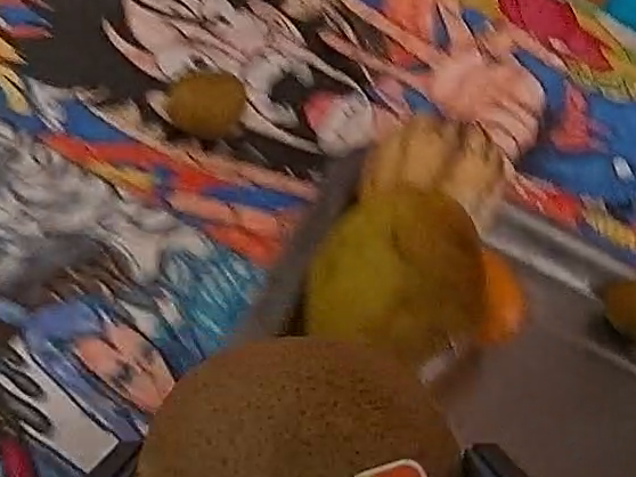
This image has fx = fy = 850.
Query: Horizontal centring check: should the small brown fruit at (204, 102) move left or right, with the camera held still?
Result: Right
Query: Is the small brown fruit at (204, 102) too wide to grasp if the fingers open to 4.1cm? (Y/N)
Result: N
